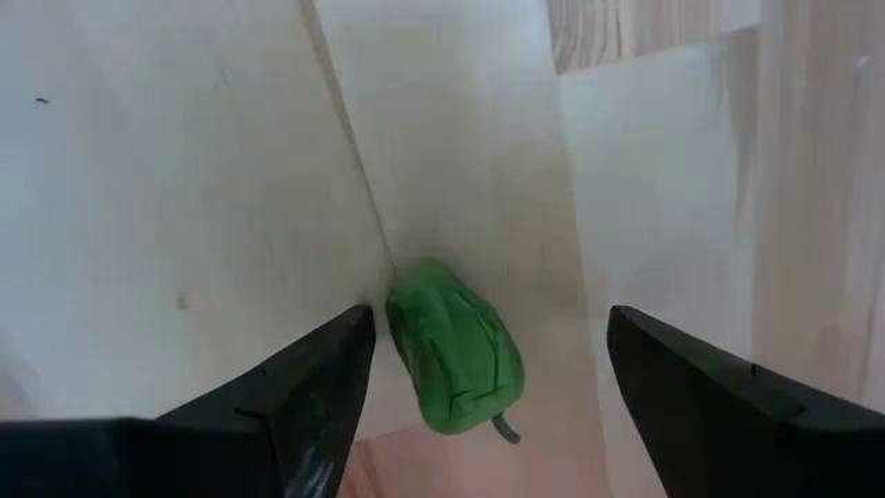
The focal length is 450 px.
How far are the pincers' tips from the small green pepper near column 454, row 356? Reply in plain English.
Around 1.8 cm, I'd say.
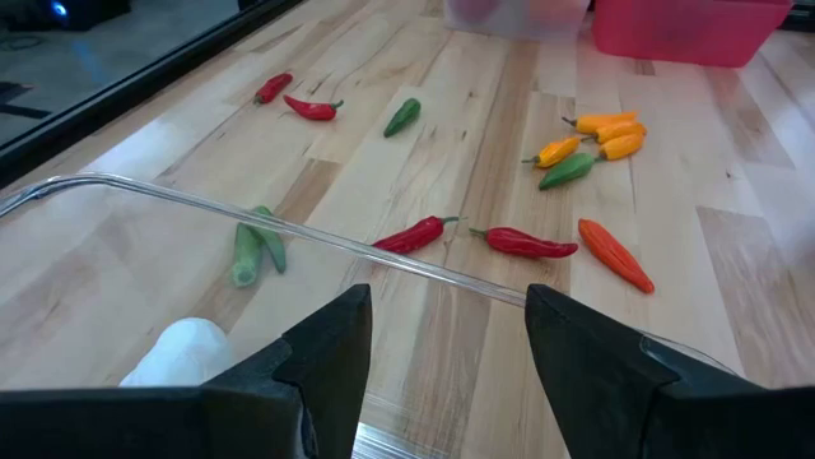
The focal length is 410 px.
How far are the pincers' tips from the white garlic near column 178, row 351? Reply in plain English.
Around 10.7 cm, I'd say.
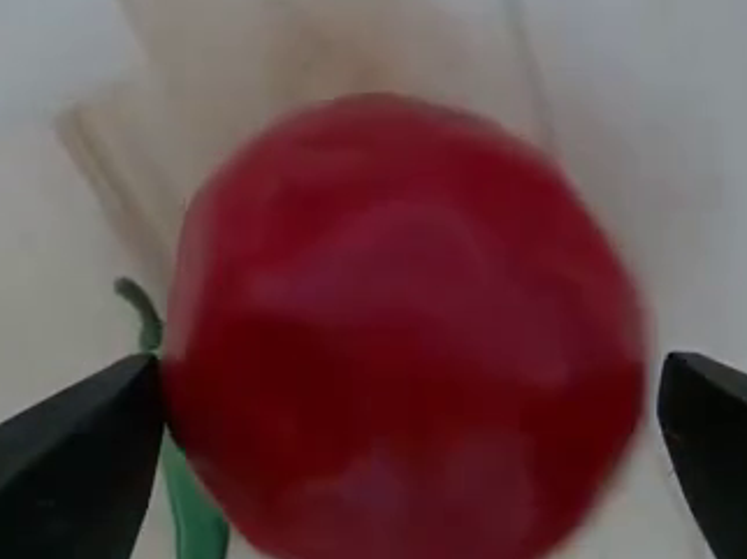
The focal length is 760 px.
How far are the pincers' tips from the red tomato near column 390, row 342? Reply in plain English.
Around 2.7 cm, I'd say.
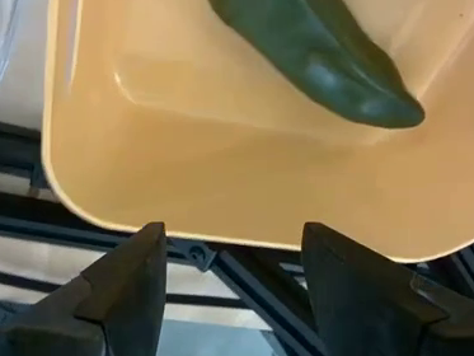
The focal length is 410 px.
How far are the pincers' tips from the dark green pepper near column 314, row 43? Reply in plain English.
Around 10.4 cm, I'd say.
